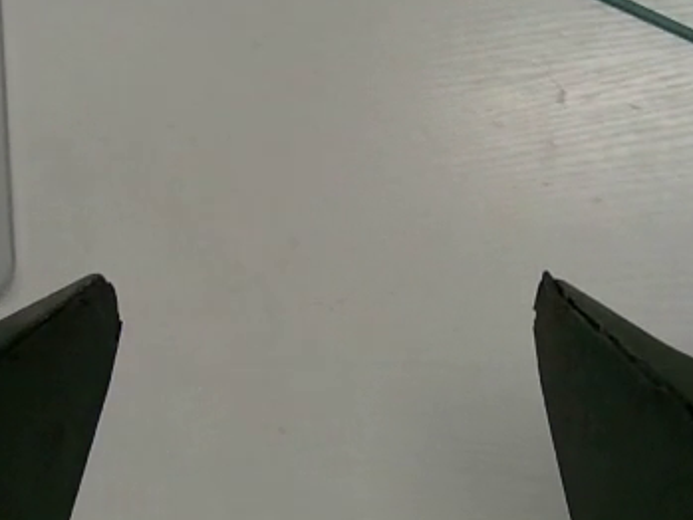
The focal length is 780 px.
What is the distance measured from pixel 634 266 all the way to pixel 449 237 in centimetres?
8.4

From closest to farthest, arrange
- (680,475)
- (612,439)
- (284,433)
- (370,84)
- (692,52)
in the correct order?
(680,475)
(612,439)
(692,52)
(370,84)
(284,433)

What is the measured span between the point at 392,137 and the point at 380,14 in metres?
0.062

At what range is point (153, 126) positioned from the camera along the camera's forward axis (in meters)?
0.448

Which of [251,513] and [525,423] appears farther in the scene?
[251,513]

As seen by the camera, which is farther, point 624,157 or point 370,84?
point 370,84

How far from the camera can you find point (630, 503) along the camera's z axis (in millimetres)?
100

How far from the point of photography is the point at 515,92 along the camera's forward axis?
0.347 metres

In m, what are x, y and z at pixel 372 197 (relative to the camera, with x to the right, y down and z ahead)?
(0.013, -0.031, 0.383)

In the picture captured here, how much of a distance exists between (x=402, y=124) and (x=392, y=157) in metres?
0.017

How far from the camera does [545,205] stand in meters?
0.343

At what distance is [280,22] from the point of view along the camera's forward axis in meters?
0.405

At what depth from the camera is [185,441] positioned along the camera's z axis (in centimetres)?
44.5

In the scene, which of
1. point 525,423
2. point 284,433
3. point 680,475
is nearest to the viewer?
point 680,475

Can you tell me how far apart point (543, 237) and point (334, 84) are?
13.1 cm

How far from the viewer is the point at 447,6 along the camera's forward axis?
1.181 feet

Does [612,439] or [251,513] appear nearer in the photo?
[612,439]

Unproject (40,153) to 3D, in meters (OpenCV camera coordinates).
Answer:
(-0.195, -0.068, 0.494)

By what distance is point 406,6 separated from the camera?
37.1 cm

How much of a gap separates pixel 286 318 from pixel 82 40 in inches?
8.73

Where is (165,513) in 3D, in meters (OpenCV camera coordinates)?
(-0.103, 0.144, 0.454)

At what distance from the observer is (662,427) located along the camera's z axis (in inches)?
3.53

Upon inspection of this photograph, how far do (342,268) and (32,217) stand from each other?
8.99 inches
